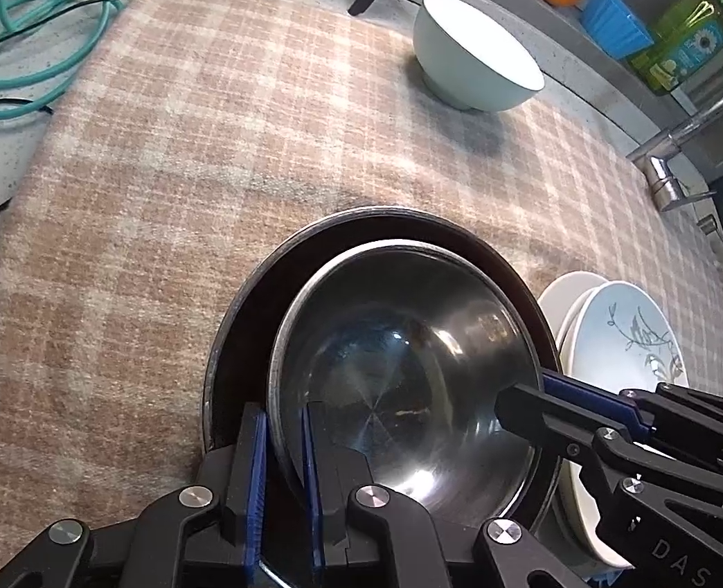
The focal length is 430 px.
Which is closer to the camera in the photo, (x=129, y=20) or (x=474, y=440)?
(x=474, y=440)

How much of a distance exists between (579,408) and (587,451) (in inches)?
0.80

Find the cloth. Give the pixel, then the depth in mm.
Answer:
(157, 190), 188 mm

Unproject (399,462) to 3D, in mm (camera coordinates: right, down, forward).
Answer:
(17, 66, 159)

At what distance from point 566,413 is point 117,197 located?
0.216 meters

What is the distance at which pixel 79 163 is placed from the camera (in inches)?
6.77

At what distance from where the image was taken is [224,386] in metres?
0.112

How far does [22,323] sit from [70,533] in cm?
13.1

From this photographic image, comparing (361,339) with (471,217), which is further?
(471,217)

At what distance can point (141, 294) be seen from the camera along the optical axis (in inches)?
6.74

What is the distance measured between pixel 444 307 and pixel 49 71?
0.293 meters

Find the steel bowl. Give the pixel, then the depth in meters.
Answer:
(406,384), 0.168 meters

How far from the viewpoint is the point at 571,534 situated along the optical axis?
0.188m

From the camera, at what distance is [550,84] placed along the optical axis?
49.4cm

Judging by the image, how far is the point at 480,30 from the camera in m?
0.273

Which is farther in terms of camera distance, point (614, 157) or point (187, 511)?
point (614, 157)

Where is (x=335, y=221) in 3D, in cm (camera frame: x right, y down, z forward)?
(-0.8, -2.4, 13.8)

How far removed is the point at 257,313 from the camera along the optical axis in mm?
122

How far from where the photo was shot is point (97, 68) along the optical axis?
0.610 feet
